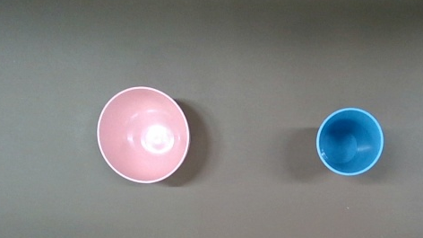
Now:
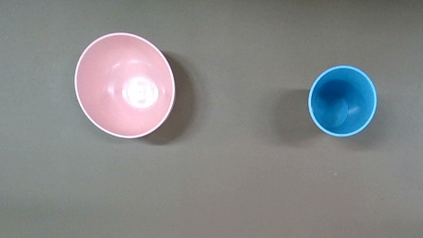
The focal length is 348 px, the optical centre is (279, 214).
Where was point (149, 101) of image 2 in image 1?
[165, 148]
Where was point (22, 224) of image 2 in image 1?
out of view
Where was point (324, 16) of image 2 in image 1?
[330, 58]
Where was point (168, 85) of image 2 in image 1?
[183, 132]
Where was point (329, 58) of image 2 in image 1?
[336, 97]
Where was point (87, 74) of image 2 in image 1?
[108, 126]
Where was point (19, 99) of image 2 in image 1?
[48, 150]
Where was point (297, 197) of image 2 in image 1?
[310, 231]
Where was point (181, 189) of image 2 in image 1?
[198, 227]
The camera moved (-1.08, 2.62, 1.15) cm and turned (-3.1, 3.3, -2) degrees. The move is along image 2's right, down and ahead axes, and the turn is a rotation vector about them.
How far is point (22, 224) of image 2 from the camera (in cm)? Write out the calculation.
Match in image 1: out of view, so can't triangulate
Estimated depth ~ 55.5 cm
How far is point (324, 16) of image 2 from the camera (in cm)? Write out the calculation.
Match in image 1: (330, 58)
Lens distortion: small
Without the rotation = (330, 58) rotated by (3.1, -3.3, 2) degrees = (317, 38)
Parallax in y = 38 - 16 = 22 px
Pixels from centre = 38 - 214 = -176 px
Depth = (focal length * move down - pixels from centre * move ahead) / parallax = (348 * 2.62 - (-176) * 1.15) / 22 = (911.76 - (-202.4)) / 22 = 1114.16 / 22 = 50.6 cm
